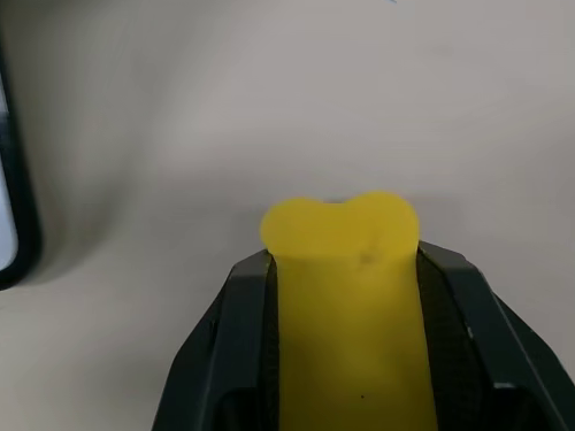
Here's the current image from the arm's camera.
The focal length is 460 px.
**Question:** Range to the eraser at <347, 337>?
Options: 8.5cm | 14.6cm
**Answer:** 8.5cm

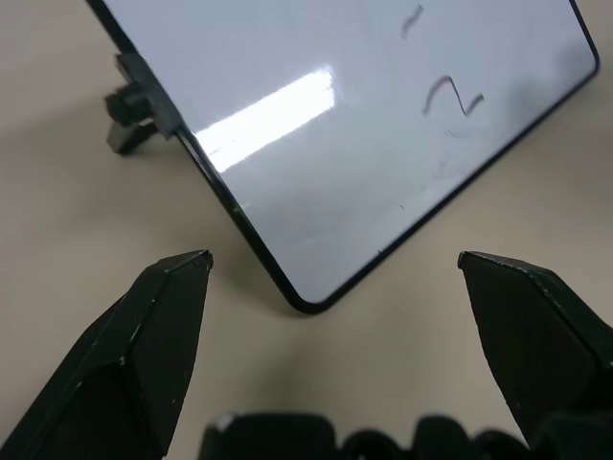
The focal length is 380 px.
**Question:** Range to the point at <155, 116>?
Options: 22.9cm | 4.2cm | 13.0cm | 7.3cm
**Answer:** 13.0cm

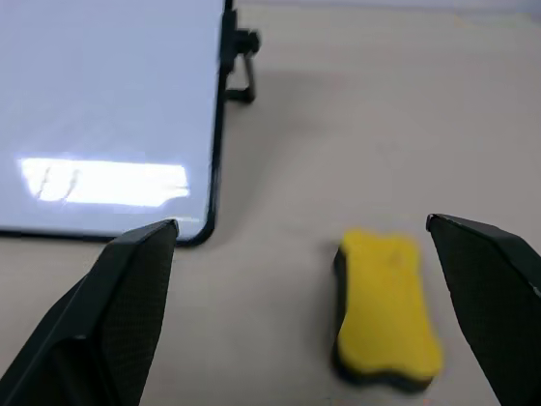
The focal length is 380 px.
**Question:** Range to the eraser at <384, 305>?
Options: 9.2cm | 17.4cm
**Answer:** 17.4cm

